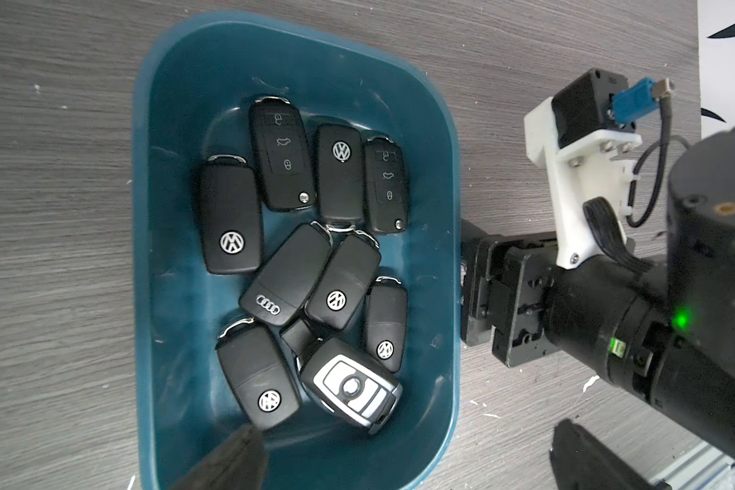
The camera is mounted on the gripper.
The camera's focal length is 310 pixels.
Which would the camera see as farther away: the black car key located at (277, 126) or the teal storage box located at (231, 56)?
The black car key is the farther one.
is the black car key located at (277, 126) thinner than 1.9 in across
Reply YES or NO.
YES.
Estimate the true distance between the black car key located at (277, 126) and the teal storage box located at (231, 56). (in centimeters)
It comes to 3.9 cm.
